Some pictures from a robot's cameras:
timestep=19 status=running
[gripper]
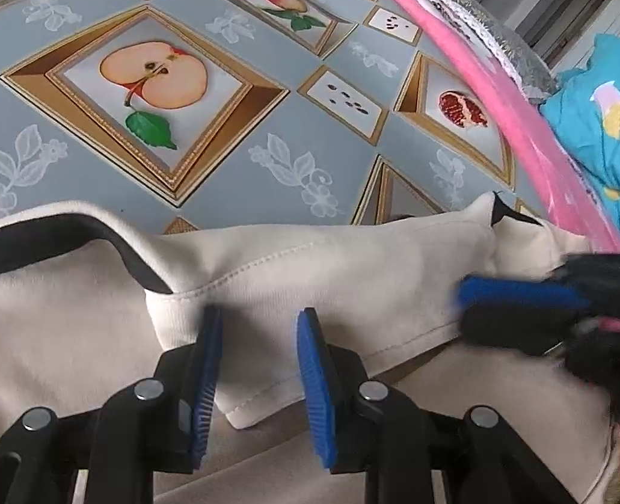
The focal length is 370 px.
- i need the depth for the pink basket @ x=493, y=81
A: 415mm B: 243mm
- A
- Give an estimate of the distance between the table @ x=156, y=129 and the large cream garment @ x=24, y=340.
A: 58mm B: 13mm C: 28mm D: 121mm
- D
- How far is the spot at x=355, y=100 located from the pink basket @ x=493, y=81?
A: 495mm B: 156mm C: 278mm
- C
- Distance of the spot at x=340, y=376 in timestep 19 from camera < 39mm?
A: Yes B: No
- B
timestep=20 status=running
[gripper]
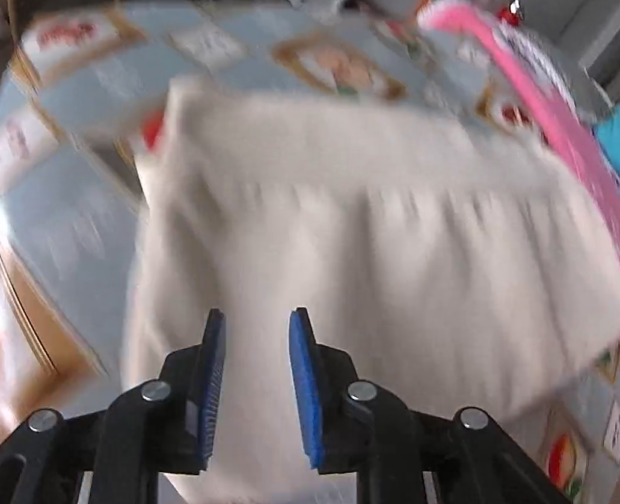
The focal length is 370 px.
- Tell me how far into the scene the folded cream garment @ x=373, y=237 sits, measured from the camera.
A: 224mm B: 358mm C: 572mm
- A
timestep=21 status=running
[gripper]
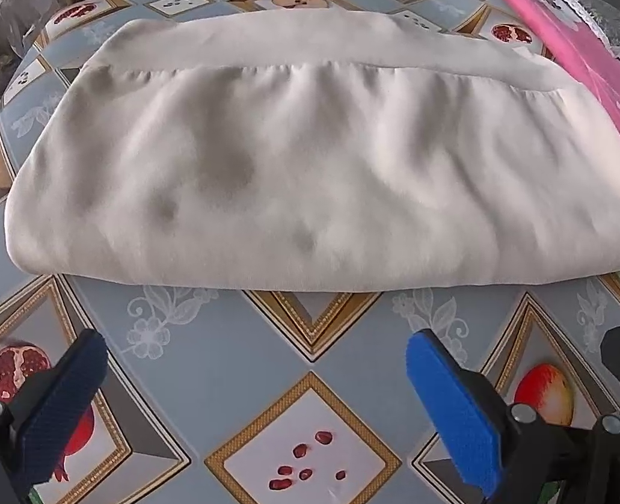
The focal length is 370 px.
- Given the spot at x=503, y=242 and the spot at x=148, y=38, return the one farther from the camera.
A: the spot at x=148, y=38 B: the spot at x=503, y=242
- A
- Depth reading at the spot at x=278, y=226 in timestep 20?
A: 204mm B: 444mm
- A
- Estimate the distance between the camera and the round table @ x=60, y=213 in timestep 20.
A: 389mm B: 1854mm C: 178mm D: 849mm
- C
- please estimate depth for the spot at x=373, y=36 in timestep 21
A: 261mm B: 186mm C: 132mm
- A
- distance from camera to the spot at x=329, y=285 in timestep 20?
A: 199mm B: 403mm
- A
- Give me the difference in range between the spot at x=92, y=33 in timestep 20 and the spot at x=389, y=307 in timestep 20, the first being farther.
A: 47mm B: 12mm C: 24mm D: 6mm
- A
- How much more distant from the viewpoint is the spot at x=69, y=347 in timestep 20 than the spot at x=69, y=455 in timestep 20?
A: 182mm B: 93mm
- B
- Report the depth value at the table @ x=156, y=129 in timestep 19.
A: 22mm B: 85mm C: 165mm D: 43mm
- C
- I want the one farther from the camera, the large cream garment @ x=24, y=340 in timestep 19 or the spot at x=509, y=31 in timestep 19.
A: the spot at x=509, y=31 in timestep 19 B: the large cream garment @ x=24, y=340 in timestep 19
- A
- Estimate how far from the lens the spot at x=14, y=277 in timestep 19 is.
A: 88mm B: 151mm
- A
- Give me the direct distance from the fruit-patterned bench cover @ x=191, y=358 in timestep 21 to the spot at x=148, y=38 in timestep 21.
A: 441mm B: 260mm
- B
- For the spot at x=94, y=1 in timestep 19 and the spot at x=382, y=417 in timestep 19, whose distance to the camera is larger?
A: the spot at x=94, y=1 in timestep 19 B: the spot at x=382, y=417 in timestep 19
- A
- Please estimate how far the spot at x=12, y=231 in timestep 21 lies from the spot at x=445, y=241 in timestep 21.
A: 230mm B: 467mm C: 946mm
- A
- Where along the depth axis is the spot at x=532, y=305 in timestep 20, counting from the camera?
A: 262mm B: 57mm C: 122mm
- A
